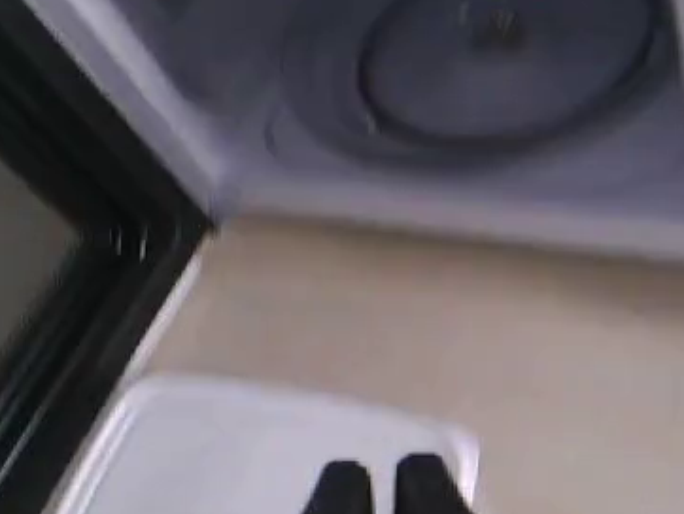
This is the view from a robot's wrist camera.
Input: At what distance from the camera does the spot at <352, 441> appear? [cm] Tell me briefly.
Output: Maybe 40.9 centimeters.
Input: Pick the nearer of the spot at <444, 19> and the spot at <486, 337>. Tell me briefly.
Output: Looks like the spot at <486, 337>.
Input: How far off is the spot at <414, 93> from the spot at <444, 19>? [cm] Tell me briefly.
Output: Best guess: 6.1 centimeters.
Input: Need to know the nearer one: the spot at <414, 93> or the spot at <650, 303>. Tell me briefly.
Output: That would be the spot at <650, 303>.
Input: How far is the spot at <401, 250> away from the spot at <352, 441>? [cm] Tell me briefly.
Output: 15.7 centimeters or so.
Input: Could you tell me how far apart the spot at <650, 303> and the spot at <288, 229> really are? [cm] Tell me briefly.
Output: About 23.0 centimeters.
